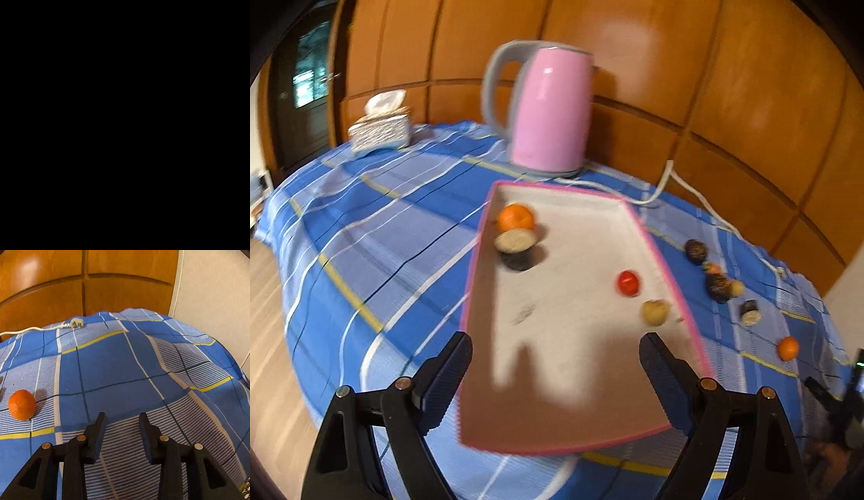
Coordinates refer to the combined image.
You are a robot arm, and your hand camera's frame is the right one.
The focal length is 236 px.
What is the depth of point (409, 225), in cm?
25.4
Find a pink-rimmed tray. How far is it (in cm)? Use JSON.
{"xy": [649, 241], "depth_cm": 26.7}
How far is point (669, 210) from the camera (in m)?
0.423
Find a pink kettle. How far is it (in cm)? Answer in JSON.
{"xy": [551, 115], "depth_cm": 31.9}
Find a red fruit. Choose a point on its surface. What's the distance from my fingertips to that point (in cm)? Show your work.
Where the fingertips would meet: at (554, 329), depth ≈ 13.1 cm
Red fruit: at (628, 282), depth ≈ 22.0 cm
Ahead = object depth − fingertip depth = 22.0 − 13.1 = 8.9 cm
Right of the fingertips ≈ 7.2 cm
Down from the fingertips ≈ -2.0 cm
Total distance = √(ahead² + right² + down²) = √(8.9² + 7.2² + (-2.0)²) = 11.6 cm
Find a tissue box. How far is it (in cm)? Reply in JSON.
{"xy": [380, 129], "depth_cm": 38.6}
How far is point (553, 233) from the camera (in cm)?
28.2
